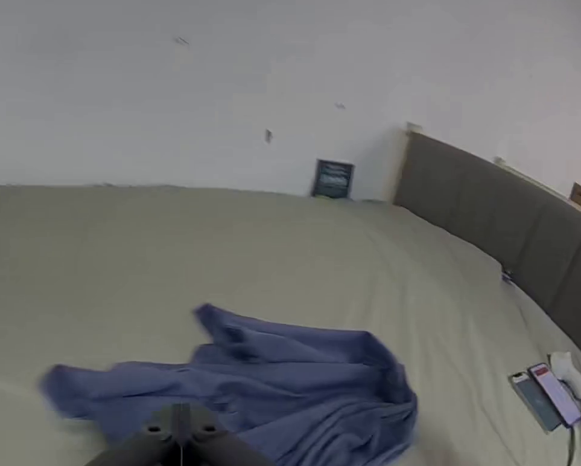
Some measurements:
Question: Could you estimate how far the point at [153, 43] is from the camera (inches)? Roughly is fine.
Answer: Roughly 36 inches.

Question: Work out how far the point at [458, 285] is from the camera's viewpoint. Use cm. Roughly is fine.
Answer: 86 centimetres.

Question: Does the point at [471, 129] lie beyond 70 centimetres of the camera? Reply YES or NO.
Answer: YES

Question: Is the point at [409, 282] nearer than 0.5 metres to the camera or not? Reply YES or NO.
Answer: NO

